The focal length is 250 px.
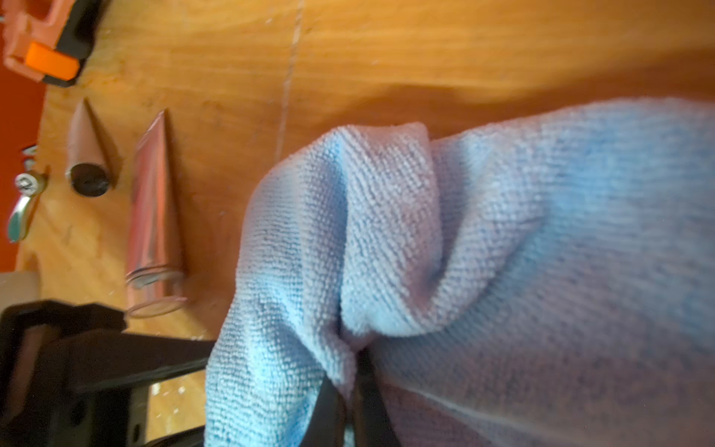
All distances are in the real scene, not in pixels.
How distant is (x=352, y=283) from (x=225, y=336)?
68mm

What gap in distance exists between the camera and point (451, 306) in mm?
76

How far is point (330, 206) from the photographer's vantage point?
0.284ft

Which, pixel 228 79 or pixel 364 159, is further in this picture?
pixel 228 79

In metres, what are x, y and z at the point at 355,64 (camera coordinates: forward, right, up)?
(0.134, 0.003, 0.077)

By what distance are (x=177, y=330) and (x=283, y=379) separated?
16.6 cm

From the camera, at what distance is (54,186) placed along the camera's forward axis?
370mm

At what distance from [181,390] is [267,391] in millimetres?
158

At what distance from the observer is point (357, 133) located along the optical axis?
0.289ft

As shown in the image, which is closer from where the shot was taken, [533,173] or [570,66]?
[533,173]

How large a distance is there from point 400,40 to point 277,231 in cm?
10.3

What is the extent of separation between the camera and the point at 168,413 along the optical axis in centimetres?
19.4

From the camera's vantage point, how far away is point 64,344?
0.097m

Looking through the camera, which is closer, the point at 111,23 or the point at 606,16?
the point at 606,16

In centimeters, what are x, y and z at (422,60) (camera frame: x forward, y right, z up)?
(11.6, 3.4, 6.8)

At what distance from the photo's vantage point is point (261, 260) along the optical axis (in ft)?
0.329

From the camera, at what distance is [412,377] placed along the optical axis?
85mm
